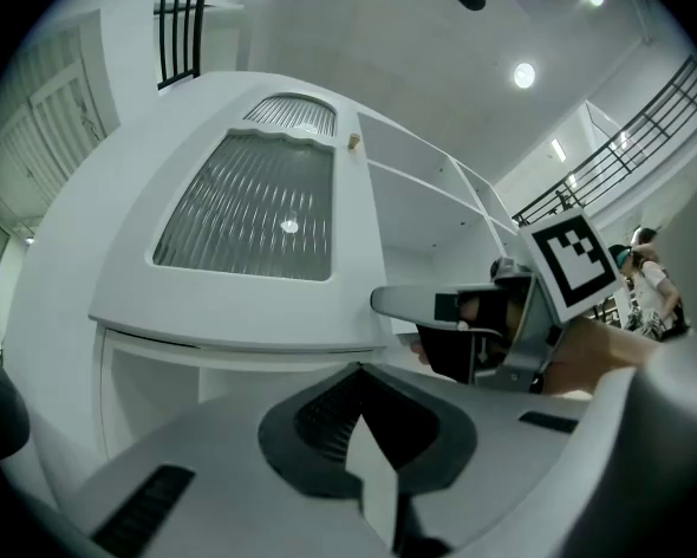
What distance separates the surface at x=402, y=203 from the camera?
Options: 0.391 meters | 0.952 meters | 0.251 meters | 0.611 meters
0.391 meters
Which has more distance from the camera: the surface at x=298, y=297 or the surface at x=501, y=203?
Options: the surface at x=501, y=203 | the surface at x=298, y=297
the surface at x=501, y=203
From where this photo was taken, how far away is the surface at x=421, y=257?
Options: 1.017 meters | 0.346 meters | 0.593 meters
0.593 meters
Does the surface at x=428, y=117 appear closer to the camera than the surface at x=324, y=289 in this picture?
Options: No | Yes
No
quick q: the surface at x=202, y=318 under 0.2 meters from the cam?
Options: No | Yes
Yes
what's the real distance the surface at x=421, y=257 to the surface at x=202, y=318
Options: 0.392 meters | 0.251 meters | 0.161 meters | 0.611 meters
0.611 meters
